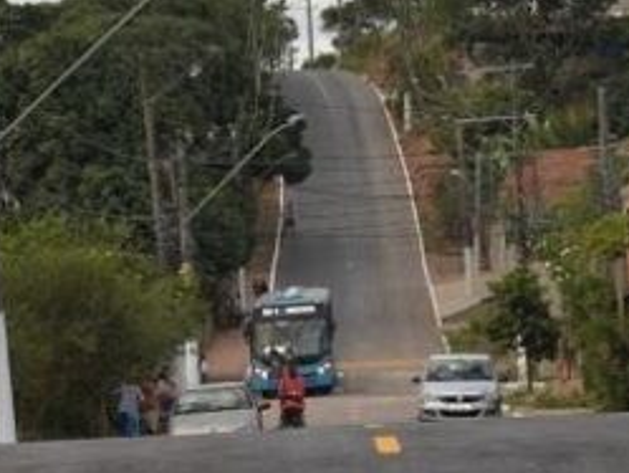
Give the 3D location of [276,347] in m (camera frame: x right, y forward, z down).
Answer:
(-1.08, 72.30, 3.19)

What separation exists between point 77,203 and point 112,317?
3518 centimetres

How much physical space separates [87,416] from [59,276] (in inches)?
103

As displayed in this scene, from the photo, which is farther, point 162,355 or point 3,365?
point 162,355

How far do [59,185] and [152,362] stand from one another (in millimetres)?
34842

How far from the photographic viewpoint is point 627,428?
18.9 meters

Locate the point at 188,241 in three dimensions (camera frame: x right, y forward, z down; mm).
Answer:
(-3639, 72686, 139)

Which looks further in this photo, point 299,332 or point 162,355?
point 299,332

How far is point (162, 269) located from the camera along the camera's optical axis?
6118 cm

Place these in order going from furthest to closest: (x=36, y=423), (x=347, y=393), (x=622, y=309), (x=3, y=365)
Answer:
(x=347, y=393) > (x=622, y=309) > (x=36, y=423) > (x=3, y=365)

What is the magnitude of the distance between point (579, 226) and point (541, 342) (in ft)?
27.9

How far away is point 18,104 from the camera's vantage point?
79.2 metres

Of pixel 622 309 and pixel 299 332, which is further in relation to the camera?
pixel 299 332

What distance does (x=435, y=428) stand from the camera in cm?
2053

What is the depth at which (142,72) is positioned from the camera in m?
74.4

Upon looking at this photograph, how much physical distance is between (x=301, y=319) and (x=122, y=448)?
55.5 metres

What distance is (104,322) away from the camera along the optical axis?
4262cm

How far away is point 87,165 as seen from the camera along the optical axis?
259ft

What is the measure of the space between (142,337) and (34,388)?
2.04m

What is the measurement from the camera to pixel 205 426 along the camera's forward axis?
1670 inches

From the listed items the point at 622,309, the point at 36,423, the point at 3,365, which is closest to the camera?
the point at 3,365

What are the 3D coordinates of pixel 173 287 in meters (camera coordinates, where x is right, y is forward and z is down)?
(-2.86, 51.12, 1.02)

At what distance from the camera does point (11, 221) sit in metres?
57.8
